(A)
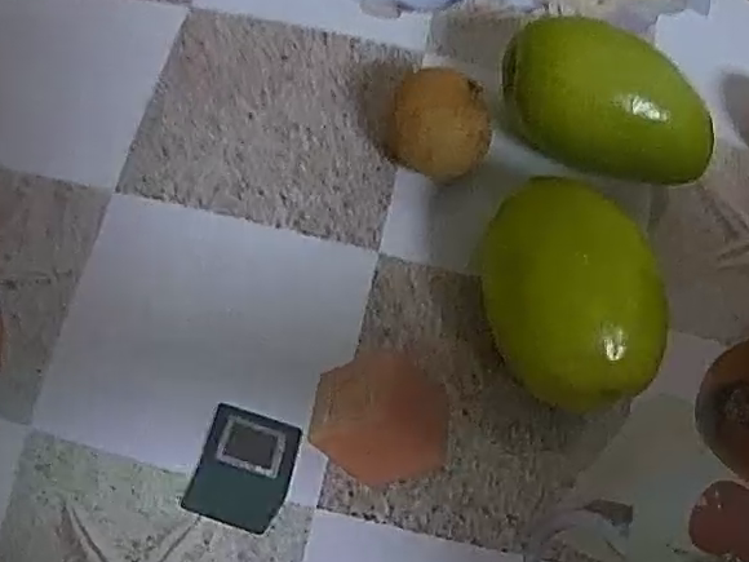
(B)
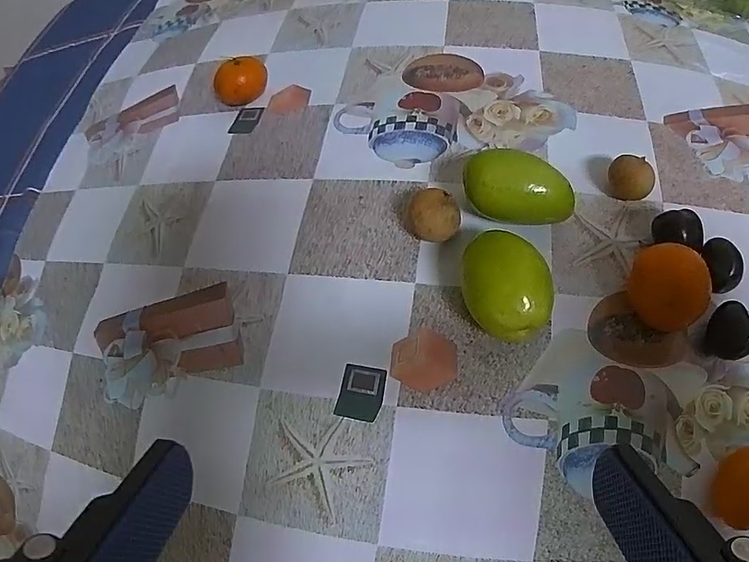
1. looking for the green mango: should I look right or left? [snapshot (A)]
Right.
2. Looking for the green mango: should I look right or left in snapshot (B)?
Right.
